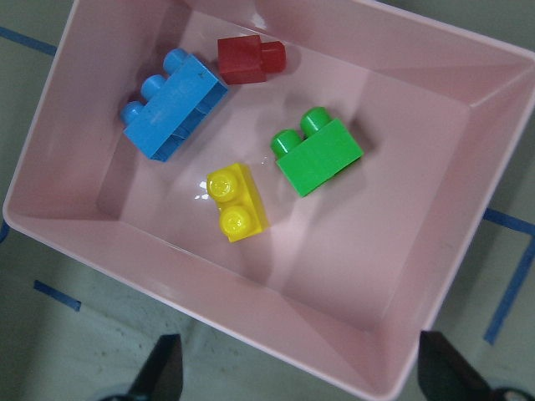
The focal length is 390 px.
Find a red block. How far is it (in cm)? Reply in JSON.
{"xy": [247, 58], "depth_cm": 33.4}
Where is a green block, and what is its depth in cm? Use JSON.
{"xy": [309, 160], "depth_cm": 32.3}
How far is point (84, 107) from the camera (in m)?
0.33
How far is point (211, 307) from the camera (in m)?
0.29
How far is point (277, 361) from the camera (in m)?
0.37
